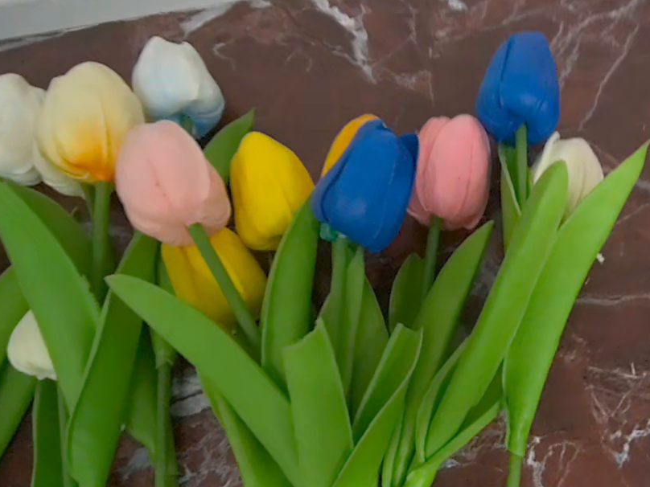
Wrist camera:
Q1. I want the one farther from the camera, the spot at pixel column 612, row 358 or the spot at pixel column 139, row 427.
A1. spot at pixel column 139, row 427

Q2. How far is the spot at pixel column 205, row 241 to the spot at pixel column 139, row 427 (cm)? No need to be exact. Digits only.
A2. 8

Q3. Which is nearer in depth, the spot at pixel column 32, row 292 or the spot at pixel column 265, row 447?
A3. spot at pixel column 265, row 447

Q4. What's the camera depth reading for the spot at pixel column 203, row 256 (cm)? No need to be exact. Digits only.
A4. 21

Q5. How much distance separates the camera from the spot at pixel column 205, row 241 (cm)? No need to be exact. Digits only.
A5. 21

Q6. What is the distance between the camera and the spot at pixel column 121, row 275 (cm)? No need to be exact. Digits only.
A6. 22

